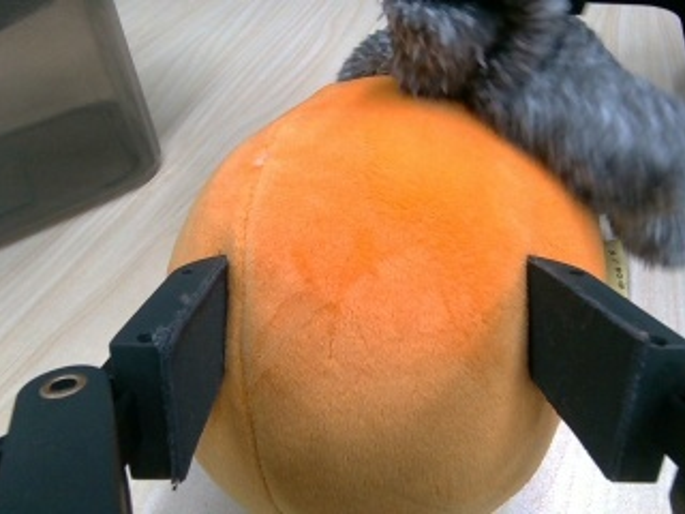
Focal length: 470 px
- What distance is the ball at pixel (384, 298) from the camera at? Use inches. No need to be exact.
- 3 inches
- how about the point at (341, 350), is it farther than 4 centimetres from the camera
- yes
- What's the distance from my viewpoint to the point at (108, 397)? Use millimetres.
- 60 millimetres
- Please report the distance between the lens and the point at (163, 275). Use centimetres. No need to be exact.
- 22 centimetres
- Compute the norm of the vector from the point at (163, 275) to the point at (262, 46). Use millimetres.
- 242 millimetres
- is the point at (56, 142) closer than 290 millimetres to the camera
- yes
